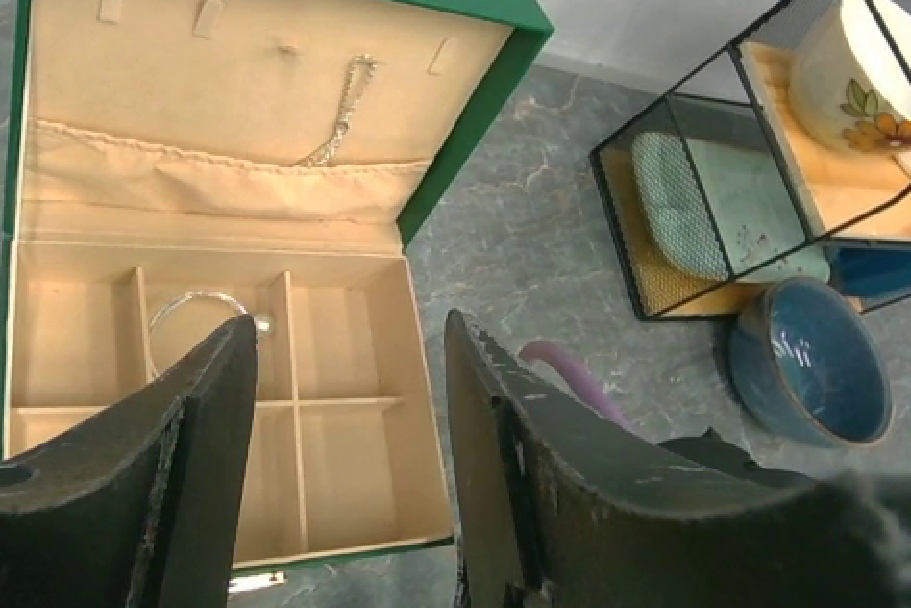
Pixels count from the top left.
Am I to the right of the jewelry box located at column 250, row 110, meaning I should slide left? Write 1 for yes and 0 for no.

1

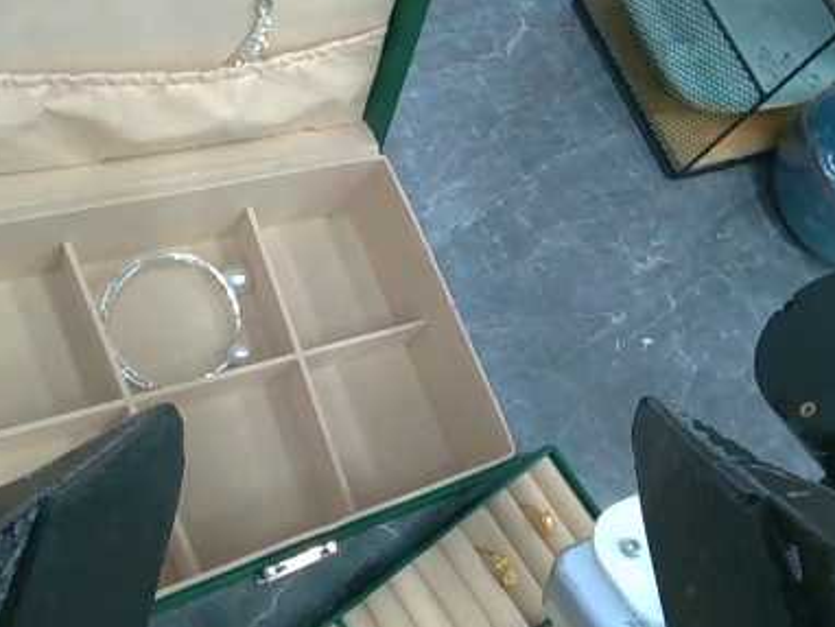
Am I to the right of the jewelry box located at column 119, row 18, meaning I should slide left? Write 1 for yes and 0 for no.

1

